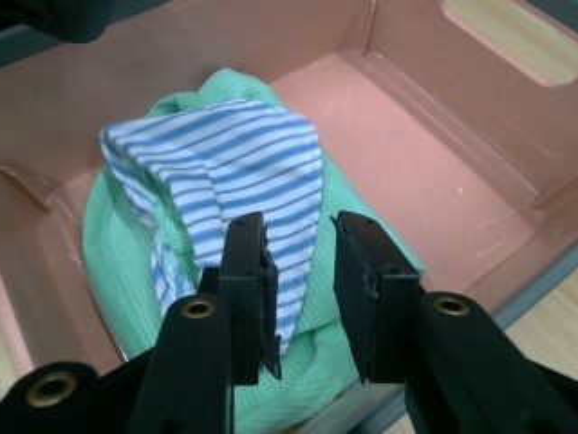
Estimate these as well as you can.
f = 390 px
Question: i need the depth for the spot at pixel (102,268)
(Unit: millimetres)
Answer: 192mm

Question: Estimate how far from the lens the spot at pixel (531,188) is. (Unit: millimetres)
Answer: 230mm

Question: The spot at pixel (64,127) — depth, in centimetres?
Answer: 19.8cm

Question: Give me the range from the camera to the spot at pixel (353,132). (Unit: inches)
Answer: 9.7in

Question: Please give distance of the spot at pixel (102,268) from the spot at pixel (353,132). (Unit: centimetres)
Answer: 16.5cm

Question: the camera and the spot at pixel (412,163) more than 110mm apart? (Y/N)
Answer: Y

